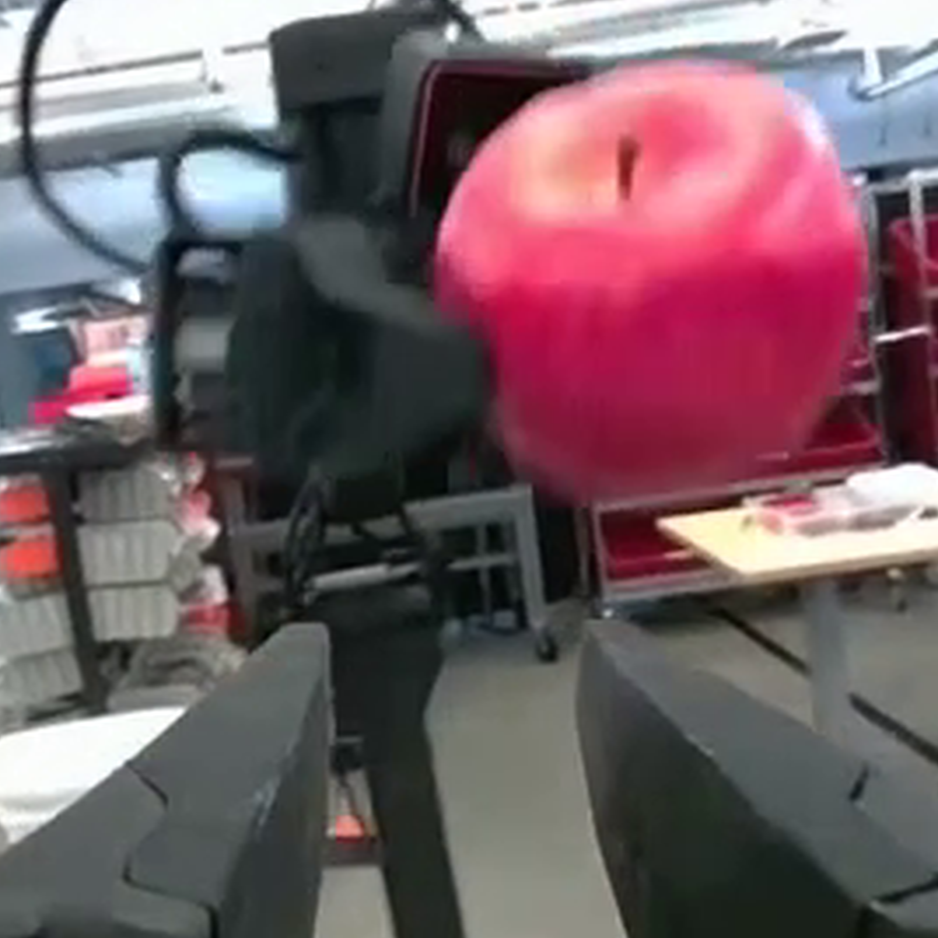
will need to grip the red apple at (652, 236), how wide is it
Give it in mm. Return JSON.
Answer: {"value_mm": 71}
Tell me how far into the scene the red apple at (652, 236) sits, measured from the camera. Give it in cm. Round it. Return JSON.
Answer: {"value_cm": 20}
